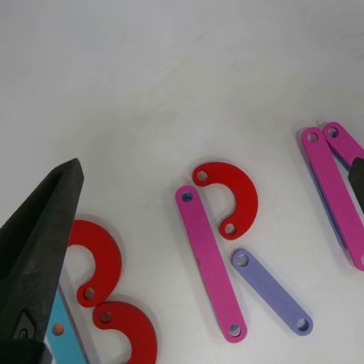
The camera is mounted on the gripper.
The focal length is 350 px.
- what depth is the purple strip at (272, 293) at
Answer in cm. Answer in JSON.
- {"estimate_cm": 28.0}
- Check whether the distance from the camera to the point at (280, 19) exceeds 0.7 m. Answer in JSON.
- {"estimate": false}
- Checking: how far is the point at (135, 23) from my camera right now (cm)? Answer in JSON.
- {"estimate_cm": 32.5}
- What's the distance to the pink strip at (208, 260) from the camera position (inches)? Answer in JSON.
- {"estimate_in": 10.9}
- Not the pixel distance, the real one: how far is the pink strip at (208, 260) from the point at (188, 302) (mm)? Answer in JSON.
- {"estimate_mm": 40}
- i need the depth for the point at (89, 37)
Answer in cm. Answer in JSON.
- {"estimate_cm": 32.1}
